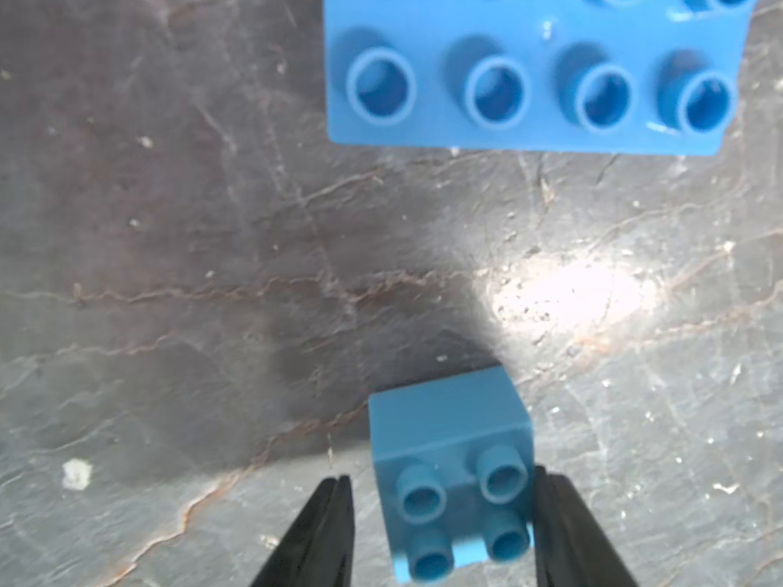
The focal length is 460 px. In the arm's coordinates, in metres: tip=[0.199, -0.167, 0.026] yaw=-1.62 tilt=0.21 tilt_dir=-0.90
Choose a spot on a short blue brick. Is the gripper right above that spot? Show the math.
Short blue brick: pixel (453, 476)
Where the gripper would land: (434, 511)
Gap right in the picture ≈ 0.002 m
Gap up in the picture ≈ 0.011 m
Picture right, in the arm's axes = (cos(yaw), sin(yaw)) = (cos(-1.62), sin(-1.62)) = (-0.049, -0.999)
Picture up, in the arm's axes = (-sin(yaw), cos(yaw)) = (0.999, -0.049)
Move = gap right × picture right + gap up × picture up = 0.002 × (-0.049, -0.999) + 0.011 × (0.999, -0.049) = (0.011, -0.003) m
Goal = tip + move = (0.199, -0.167) + (0.011, -0.003) = (0.210, -0.170) m
Distance to move = √(0.011² + (-0.003)²) = 0.011 m
Lined up (within 0.02 m)? 0.011 < 0.02, so yes
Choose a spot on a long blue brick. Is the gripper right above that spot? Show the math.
Long blue brick: pixel (539, 16)
Where the gripper would land: (434, 511)
Gap right in the picture ≈ 0.015 m
Gap up in the picture ≈ 0.087 m
Picture right, in the arm's axes = (cos(yaw), sin(yaw)) = (cos(-1.62), sin(-1.62)) = (-0.049, -0.999)
Picture up, in the arm's axes = (-sin(yaw), cos(yaw)) = (0.999, -0.049)
Move = gap right × picture right + gap up × picture up = 0.015 × (-0.049, -0.999) + 0.087 × (0.999, -0.049) = (0.086, -0.019) m
Goal = tip + move = (0.199, -0.167) + (0.086, -0.019) = (0.285, -0.186) m
Distance to move = √(0.086² + (-0.019)²) = 0.088 m
Lined up (within 0.02 m)? 0.088 ≥ 0.02, so no
